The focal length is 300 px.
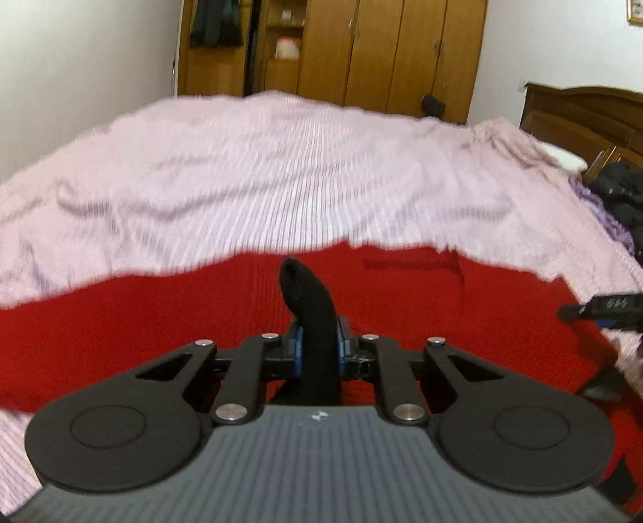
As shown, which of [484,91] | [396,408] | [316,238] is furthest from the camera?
[484,91]

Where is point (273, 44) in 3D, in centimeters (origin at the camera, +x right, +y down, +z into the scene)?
(-49.1, -210.2, 246.7)

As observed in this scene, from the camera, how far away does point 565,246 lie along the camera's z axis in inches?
17.19

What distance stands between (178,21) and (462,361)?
3.799m

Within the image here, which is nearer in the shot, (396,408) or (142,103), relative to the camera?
(396,408)

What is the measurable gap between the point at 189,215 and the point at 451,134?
1220 millimetres

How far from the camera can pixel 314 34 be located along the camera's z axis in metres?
2.094

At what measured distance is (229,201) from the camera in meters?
0.382

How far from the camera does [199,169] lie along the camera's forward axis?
0.459 meters

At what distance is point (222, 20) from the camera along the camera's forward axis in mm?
2106

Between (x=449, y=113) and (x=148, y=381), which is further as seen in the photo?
(x=449, y=113)

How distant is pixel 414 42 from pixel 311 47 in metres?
0.915

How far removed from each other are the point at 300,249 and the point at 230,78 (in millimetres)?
3052

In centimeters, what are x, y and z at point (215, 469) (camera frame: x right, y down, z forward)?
(-1.9, 3.9, 4.2)

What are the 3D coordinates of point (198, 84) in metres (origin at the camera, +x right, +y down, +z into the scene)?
(-1.360, -1.858, 2.715)

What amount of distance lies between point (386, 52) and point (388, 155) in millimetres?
2172

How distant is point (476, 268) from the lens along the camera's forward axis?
1.067 feet

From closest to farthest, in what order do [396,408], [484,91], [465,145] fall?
[396,408], [465,145], [484,91]

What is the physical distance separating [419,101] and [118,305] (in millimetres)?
2827

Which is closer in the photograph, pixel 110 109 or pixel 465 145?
pixel 465 145

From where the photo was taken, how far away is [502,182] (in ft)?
2.143

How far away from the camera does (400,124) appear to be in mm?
1130

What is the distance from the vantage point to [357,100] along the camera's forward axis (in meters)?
2.401
